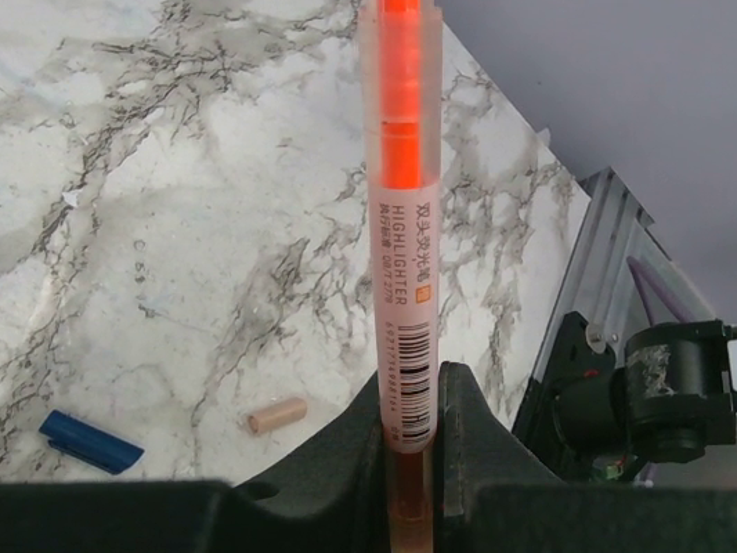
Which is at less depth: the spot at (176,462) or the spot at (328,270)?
the spot at (176,462)
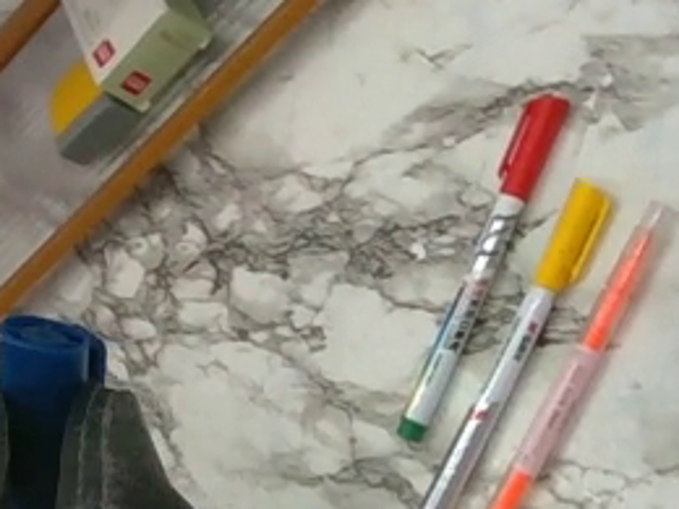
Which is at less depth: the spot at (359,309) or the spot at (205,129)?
the spot at (359,309)
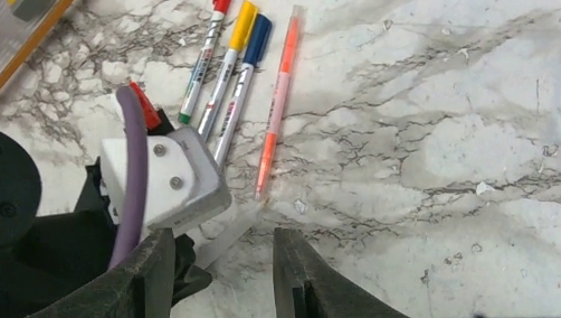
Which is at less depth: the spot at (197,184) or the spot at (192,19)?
the spot at (197,184)
